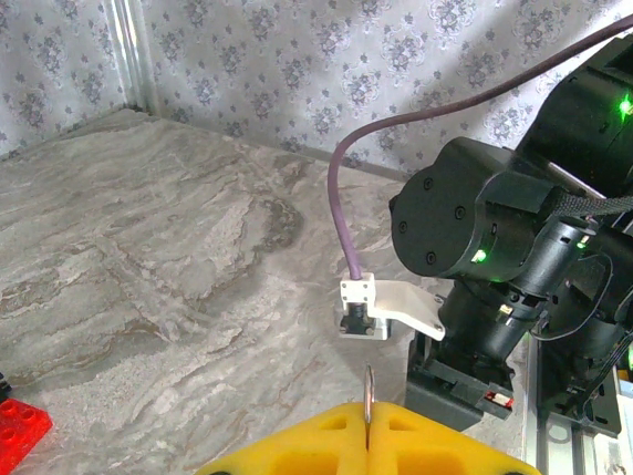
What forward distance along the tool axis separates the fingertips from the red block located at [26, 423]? Something like 15 centimeters.
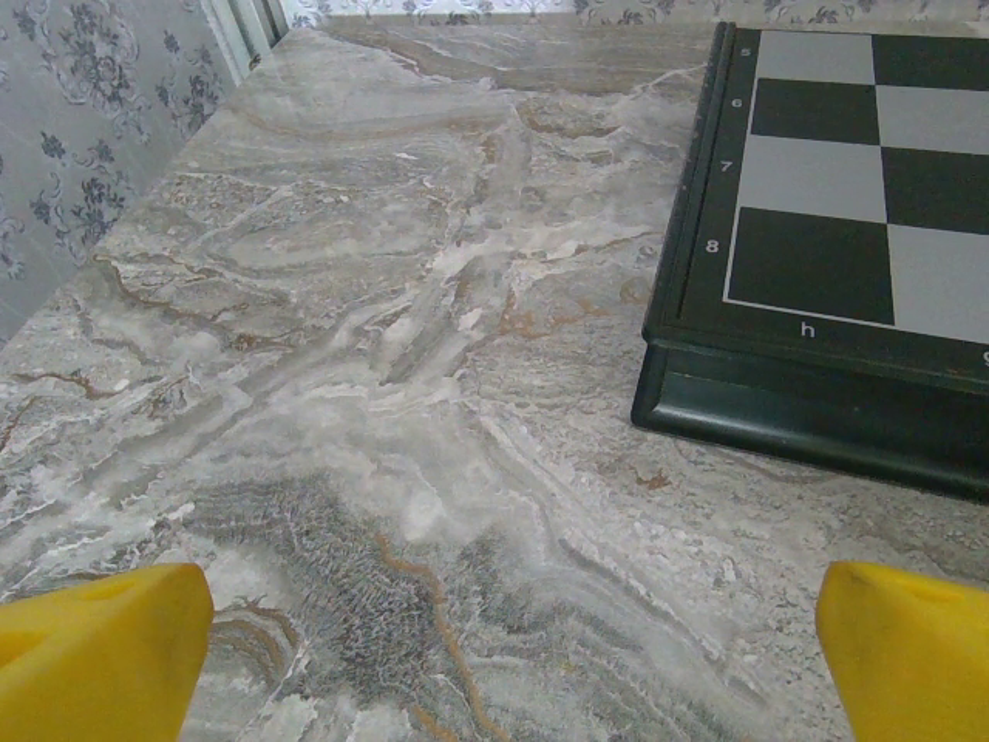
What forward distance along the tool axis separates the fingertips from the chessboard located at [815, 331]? Something like 7 centimeters.
